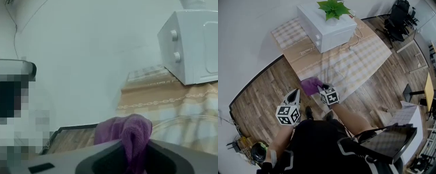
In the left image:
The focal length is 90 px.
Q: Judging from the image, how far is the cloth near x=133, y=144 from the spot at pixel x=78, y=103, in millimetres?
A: 1410 millimetres
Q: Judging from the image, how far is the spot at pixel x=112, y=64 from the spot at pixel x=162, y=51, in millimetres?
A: 596 millimetres
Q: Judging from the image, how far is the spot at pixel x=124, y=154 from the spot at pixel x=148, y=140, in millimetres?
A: 31 millimetres
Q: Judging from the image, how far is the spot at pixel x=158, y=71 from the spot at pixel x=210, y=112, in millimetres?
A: 448 millimetres
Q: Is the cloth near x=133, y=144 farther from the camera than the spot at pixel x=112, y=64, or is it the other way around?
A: the spot at pixel x=112, y=64
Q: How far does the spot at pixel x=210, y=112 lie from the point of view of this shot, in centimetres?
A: 10.4 centimetres
